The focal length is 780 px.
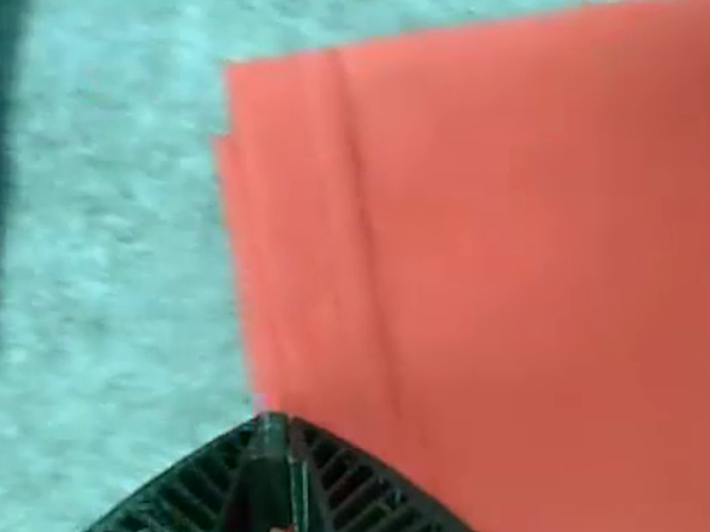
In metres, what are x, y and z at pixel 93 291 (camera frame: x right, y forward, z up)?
(-0.046, 0.134, -0.004)

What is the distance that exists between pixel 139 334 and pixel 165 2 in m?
0.06

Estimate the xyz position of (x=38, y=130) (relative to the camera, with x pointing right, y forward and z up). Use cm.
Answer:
(-5.6, 13.8, 2.4)

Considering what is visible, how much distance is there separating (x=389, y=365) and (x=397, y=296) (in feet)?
0.04

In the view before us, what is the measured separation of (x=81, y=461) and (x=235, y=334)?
0.112 ft

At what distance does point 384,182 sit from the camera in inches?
5.05

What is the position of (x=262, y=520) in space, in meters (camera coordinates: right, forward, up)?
(-0.014, 0.114, -0.038)

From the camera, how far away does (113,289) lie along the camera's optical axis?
134 mm

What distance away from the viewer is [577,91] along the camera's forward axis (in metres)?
0.13

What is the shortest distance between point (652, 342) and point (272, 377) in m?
0.06

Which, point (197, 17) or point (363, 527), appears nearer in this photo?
point (363, 527)

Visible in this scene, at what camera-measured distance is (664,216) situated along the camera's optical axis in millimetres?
129

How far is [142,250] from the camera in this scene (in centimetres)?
13.5

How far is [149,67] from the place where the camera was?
0.456ft

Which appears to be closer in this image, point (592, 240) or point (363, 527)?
point (363, 527)

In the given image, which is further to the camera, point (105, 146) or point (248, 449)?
point (105, 146)

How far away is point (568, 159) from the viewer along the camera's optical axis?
5.06 inches

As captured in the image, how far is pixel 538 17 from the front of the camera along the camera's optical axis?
0.428 feet

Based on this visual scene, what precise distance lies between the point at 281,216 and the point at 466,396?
0.139ft

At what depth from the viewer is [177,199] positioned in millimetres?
136

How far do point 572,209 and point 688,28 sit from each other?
34 millimetres
